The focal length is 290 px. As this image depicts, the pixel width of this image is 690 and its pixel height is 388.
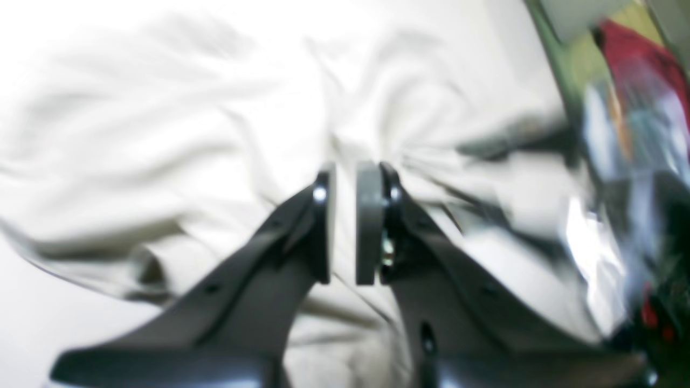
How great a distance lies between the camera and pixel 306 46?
294 mm

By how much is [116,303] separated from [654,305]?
2.138 feet

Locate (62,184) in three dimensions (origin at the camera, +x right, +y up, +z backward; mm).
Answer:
(-190, 9, -190)

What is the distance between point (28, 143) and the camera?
189mm

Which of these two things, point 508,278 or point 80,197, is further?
point 508,278

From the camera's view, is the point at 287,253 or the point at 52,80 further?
the point at 52,80

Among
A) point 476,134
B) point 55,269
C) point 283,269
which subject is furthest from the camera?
point 476,134

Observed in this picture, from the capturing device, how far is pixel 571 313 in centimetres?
36.7

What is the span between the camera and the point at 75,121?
203 millimetres

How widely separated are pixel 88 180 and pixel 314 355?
8.00 inches

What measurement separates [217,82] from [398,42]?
0.706 feet

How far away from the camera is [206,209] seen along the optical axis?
228mm

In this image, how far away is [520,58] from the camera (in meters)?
0.464

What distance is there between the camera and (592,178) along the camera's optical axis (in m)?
0.455

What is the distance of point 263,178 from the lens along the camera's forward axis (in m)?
0.246

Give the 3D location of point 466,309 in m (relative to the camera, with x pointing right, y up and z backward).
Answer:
(0.023, -0.022, -0.057)

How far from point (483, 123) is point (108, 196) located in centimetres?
38.9

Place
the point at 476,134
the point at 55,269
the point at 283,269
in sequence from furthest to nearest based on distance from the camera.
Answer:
the point at 476,134 > the point at 55,269 > the point at 283,269

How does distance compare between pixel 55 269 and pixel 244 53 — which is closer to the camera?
pixel 55 269

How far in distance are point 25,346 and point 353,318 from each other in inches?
8.45

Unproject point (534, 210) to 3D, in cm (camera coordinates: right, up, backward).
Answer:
(23.8, -1.7, -37.9)

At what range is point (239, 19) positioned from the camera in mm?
274

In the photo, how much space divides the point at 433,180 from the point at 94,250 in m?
0.295
